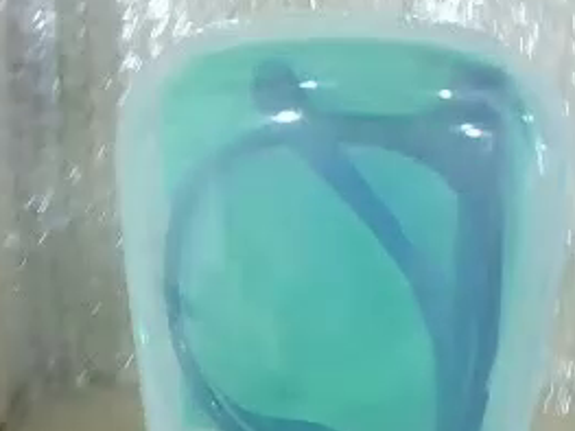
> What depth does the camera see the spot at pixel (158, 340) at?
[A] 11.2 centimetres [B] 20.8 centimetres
[A]
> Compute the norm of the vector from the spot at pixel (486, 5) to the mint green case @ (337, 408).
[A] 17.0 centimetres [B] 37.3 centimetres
[A]
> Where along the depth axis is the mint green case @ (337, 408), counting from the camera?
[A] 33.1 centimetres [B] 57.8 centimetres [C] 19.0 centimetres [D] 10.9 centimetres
[D]
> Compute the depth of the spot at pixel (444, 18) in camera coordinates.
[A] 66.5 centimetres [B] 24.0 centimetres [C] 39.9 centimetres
[B]
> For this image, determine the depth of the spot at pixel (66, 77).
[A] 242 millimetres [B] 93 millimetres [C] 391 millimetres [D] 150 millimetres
[A]
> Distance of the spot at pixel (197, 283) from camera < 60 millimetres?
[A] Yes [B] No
[B]
